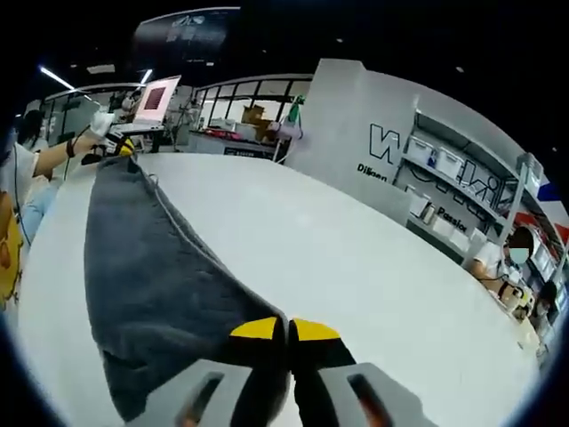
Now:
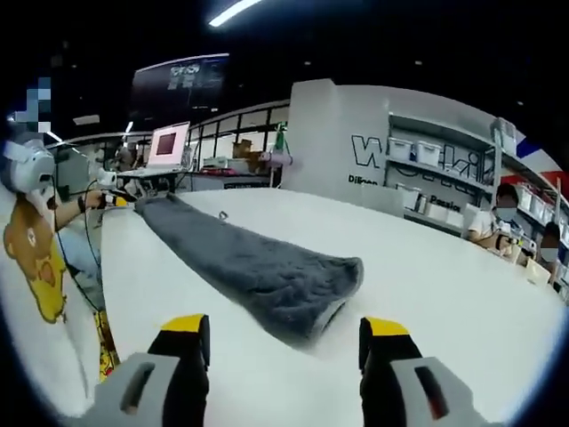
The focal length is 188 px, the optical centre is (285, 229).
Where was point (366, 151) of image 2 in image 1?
[383, 143]
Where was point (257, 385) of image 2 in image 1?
out of view
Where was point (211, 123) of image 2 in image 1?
[229, 84]
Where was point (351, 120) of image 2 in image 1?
[374, 108]
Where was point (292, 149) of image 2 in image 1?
[304, 124]
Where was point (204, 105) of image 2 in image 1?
[199, 58]
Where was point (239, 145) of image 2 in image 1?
[250, 110]
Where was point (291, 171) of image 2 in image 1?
[299, 146]
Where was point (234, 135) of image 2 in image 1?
[250, 100]
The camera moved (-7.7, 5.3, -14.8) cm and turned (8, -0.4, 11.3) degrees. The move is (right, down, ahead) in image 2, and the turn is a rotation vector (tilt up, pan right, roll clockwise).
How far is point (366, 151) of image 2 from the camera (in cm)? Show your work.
Same point in image 1: (383, 143)
Lens distortion: too large to triangulate
Estimated depth ≈ 240.0 cm
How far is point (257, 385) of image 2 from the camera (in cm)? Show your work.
Same point in image 1: out of view, so can't triangulate
Estimated depth ≈ 10.9 cm
